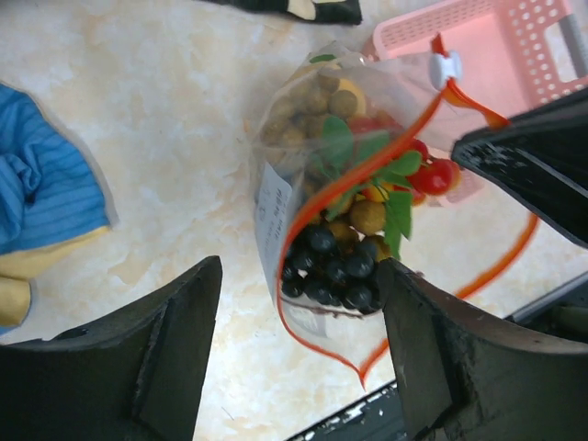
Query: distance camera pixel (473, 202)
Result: Depth: 498 millimeters.
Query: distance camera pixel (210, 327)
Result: Depth: 134 millimeters.
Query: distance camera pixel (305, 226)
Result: Depth: 249 millimeters.
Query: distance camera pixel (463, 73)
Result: Depth: 496 millimeters.
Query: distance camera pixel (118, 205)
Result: Depth: 358 millimeters.
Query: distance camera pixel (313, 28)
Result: Depth: 429 millimeters.
